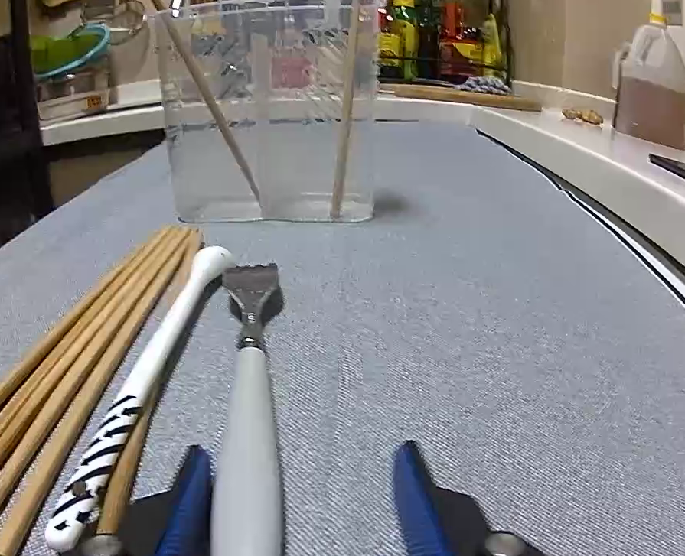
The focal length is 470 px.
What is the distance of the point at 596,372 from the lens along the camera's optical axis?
16.8 centimetres

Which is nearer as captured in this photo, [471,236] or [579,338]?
[579,338]

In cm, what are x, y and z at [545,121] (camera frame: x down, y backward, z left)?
(-24.0, -62.8, -30.2)

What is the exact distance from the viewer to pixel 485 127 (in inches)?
26.26

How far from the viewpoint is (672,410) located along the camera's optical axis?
0.475 ft

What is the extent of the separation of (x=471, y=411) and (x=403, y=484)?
0.050 m

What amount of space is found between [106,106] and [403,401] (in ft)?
4.565

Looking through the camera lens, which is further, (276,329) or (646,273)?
(646,273)

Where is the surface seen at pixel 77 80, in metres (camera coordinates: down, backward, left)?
(-0.569, -1.057, 0.697)

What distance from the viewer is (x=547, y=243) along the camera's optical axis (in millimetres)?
292

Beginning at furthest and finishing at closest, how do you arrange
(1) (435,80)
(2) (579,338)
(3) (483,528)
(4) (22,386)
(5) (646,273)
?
(1) (435,80) > (5) (646,273) > (2) (579,338) > (4) (22,386) > (3) (483,528)

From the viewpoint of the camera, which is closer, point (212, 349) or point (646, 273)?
point (212, 349)

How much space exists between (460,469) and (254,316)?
0.101m

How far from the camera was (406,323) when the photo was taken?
198 mm

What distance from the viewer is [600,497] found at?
0.111 metres

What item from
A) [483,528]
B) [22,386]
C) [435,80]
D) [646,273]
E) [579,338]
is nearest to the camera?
[483,528]

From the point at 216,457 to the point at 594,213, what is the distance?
35.4 cm

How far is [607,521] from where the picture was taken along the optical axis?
10.4 centimetres

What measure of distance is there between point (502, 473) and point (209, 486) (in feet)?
0.271

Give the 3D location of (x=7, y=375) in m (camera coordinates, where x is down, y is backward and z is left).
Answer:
(0.035, -0.153, 0.137)

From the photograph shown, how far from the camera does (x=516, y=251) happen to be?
0.908ft

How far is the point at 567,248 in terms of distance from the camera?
0.285 metres

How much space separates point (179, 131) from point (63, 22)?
1339 mm
